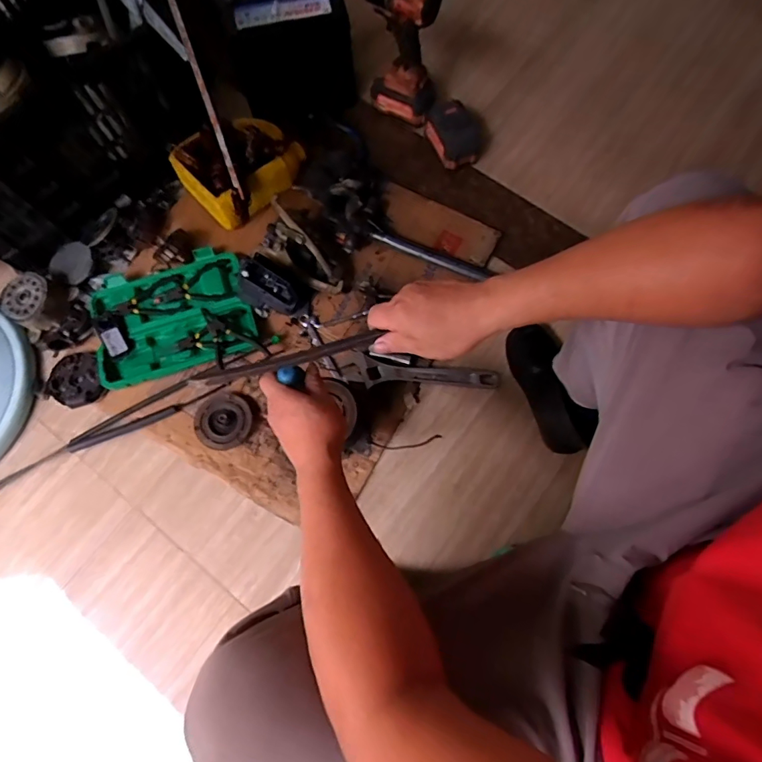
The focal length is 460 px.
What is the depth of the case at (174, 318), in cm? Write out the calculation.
Opposite edges: (96, 358), (252, 311)
Physical span ≈ 31.4 cm
Apparent span = sqrt((252 - 96)^2 + (358 - 311)^2) = 163 px
Depth = focal length * physical span / apparent span = 460 * 31.4 / 163 = 88.6 cm
